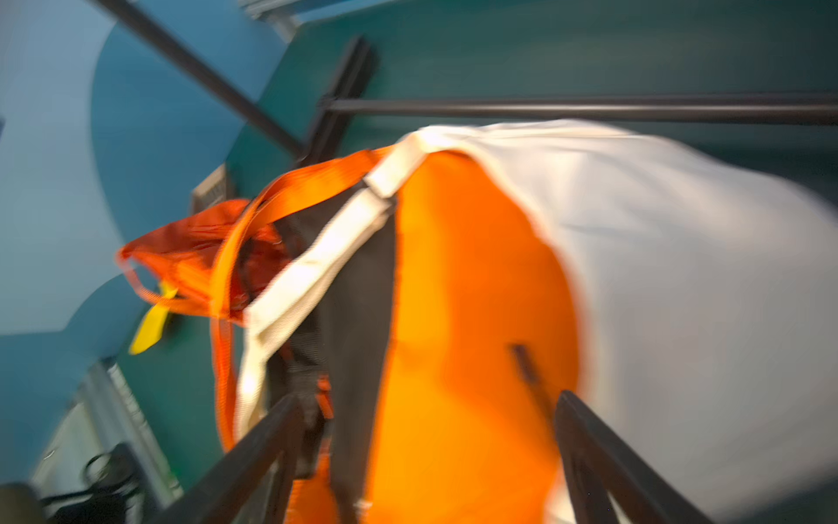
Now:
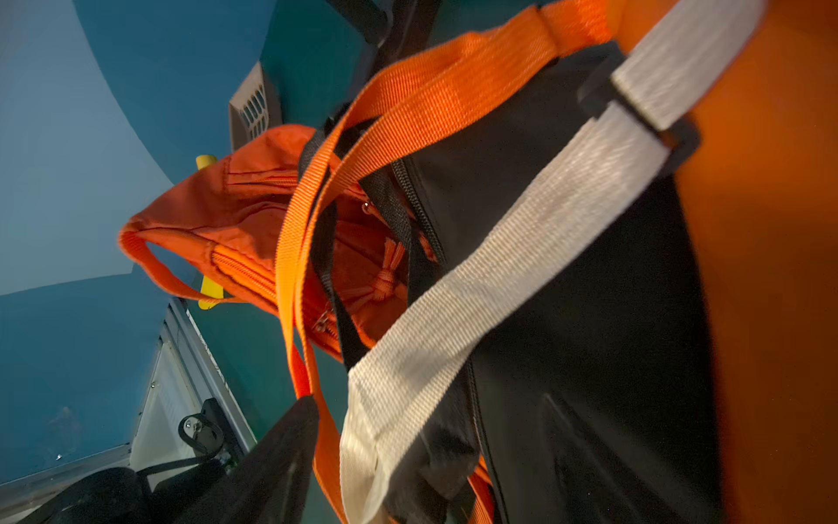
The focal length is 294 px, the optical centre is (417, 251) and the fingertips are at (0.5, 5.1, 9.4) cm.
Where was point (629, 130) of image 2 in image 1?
[369, 198]
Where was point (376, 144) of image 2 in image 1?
[278, 205]
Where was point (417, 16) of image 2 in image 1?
[327, 146]
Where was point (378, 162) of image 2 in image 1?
[279, 215]
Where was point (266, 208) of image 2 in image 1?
[212, 245]
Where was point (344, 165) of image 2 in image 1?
[259, 214]
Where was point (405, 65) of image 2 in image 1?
[298, 172]
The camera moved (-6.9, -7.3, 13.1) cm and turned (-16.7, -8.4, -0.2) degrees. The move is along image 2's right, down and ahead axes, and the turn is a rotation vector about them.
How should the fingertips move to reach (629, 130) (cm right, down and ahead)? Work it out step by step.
In image 1: (369, 198)
Lens distortion: small
Corrected for the turn = (369, 198) rotated by (16.7, 8.4, 0.2) degrees = (411, 103)
Parallax in x = 411 - 629 = -218 px
Pixels from centre = 411 - 417 = -6 px
Depth = (focal length × move right - pixels from centre × move ahead) / parallax = (294 × (-6.9) - (-6) × 13.1) / (-218) = (-2028.6 - (-78.6)) / (-218) = -1950 / (-218) = 8.9 cm
Right of the camera ≈ 6.5 cm
Down from the camera ≈ -3.4 cm
From the fingertips = (right, down, depth) - fingertips = (6.5, -3.4, 8.9) - (0.5, 5.1, 9.4) = (6.0, -8.5, -0.5) cm
Would the fingertips close on that exact spot? no
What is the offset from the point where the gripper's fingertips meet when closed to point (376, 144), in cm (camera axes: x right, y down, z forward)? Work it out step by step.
In image 1: (278, 205)
Lens distortion: small
Corrected for the turn = (278, 205) rotated by (16.7, 8.4, 0.2) degrees = (318, 115)
Parallax in x = 318 - 376 = -58 px
Pixels from centre = 318 - 417 = -99 px
Depth = (focal length × move right - pixels from centre × move ahead) / parallax = (294 × (-6.9) - (-99) × 13.1) / (-58) = (-2028.6 - (-1296.9)) / (-58) = -731.7 / (-58) = 12.6 cm
Right of the camera ≈ -1.7 cm
Down from the camera ≈ -4.3 cm
From the fingertips = (right, down, depth) - fingertips = (-1.7, -4.3, 12.6) - (0.5, 5.1, 9.4) = (-2.2, -9.4, 3.2) cm
Would the fingertips close on that exact spot? no
